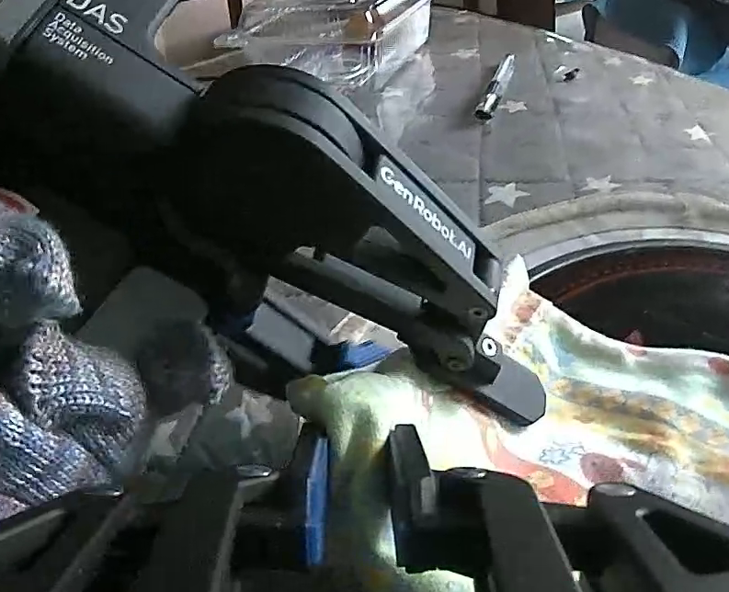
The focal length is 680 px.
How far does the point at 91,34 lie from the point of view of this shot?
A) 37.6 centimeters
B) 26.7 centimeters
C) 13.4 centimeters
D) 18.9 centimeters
C
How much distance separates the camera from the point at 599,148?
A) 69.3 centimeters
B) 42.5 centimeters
B
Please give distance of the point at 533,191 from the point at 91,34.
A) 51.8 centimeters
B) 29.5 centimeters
B
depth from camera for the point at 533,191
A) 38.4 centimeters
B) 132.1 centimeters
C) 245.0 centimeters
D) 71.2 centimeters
A
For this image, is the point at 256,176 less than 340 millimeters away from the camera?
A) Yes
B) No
A
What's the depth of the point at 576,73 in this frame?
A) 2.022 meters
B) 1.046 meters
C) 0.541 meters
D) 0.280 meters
C
